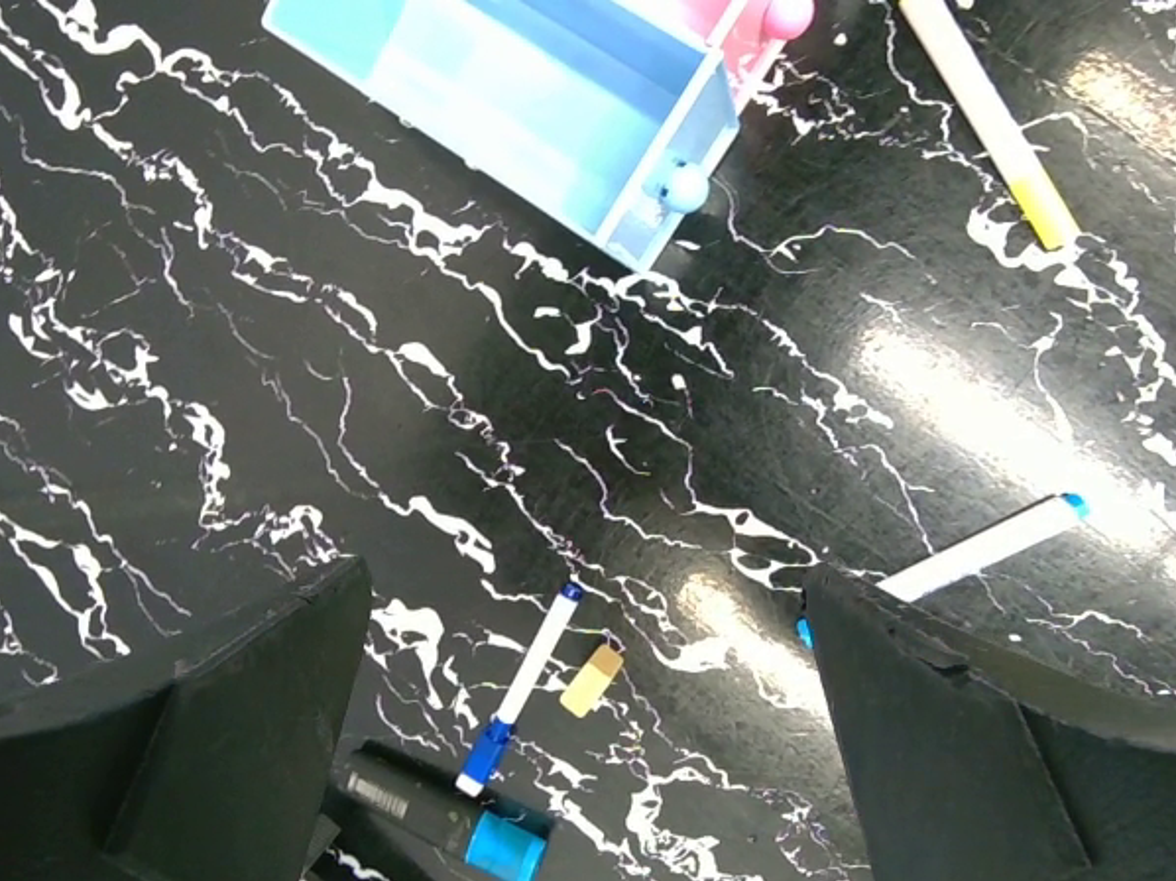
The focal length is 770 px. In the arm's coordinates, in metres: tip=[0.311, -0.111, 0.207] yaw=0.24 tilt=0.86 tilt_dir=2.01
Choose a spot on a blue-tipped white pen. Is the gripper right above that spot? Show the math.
Blue-tipped white pen: at (496, 738)
Where the gripper would land: (690, 509)
Offset right in the image ≈ -0.087 m
Offset up in the image ≈ -0.108 m
Image right, in the arm's axes = (cos(yaw), sin(yaw)) = (cos(0.24), sin(0.24)) = (0.971, 0.238)
Image up, in the arm's axes = (-sin(yaw), cos(yaw)) = (-0.238, 0.971)
Move = offset right * image right + offset up * image up = -0.087 * (0.971, 0.238) + (-0.108) * (-0.238, 0.971) = (-0.059, -0.126) m
New position = tip + move = (0.311, -0.111) + (-0.059, -0.126) = (0.252, -0.237) m
Length of the move = sqrt((-0.059)^2 + (-0.126)^2) = 0.139 m
Lined up (within 0.02 m)? 0.139 >= 0.02, so no
